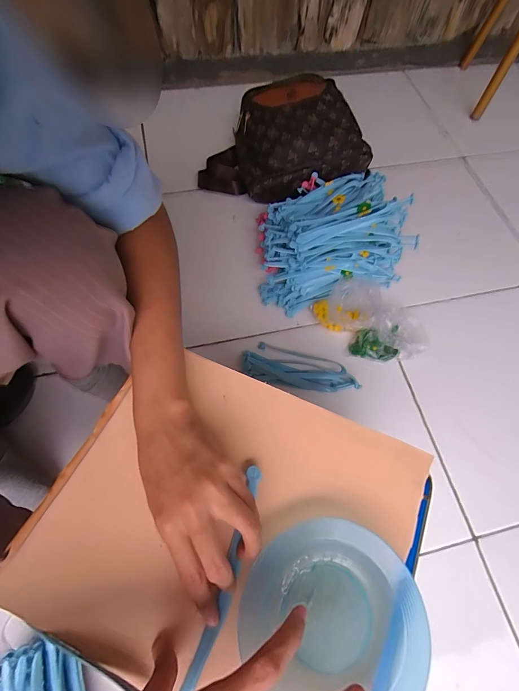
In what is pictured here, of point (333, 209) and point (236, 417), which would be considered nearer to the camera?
point (236, 417)

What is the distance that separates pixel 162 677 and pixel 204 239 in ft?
2.400

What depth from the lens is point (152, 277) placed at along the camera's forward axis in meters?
0.303

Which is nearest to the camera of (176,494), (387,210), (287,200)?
(176,494)

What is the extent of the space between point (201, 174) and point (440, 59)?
90.8cm

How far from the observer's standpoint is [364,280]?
24.05 inches

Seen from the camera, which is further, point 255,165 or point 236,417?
point 255,165

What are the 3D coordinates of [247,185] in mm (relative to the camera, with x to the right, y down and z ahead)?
(-25, -340, 707)

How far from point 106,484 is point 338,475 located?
201 mm

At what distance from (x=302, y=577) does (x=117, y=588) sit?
0.142 metres

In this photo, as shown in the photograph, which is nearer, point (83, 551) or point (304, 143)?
point (83, 551)

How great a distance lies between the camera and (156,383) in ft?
0.908

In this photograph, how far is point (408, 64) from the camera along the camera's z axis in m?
0.952

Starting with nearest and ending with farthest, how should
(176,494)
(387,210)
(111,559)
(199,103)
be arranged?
(176,494) → (111,559) → (387,210) → (199,103)

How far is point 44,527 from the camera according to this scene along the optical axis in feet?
0.868

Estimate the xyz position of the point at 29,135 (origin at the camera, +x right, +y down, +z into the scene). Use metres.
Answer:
(-0.137, -0.125, 0.198)

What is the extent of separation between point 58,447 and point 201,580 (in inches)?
15.44

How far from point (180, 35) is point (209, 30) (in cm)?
7.0

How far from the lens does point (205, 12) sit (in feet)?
2.525

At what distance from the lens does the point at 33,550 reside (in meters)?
0.256

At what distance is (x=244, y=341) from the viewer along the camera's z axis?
0.619 metres

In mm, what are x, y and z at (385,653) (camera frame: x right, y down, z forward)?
(88, 216, 234)

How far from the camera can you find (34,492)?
458 millimetres
